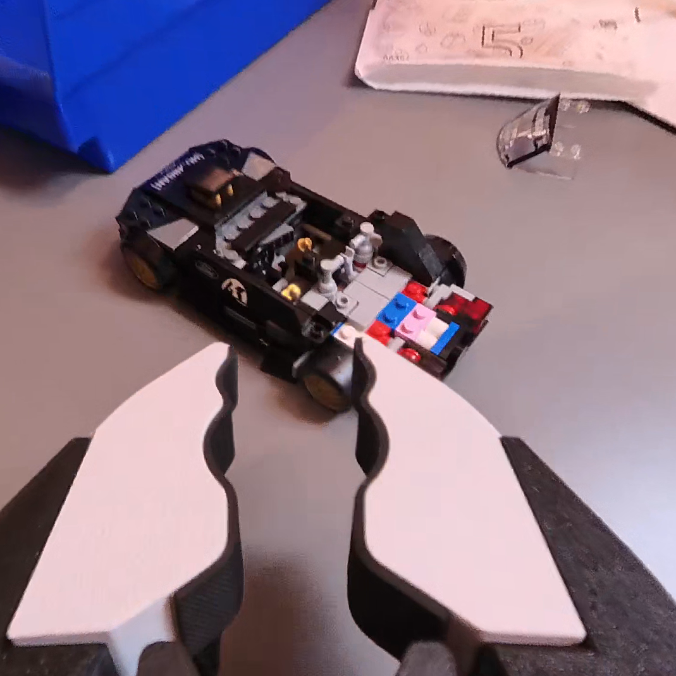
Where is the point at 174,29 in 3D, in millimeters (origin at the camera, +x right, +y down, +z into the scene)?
(-83, -150, 258)

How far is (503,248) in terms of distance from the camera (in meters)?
0.247

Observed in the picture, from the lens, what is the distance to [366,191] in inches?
10.53

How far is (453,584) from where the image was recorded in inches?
2.64

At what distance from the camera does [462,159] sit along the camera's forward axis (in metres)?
0.284

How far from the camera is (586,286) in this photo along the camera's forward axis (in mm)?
235

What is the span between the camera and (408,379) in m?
0.112

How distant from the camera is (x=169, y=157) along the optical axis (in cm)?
27.7

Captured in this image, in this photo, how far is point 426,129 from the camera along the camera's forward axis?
299 mm

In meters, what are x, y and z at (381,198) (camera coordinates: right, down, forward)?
(0.020, -0.068, 0.264)

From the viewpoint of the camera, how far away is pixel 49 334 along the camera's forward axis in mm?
206

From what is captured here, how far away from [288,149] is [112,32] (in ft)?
0.320

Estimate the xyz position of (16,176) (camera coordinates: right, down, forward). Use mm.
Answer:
(-172, -84, 264)
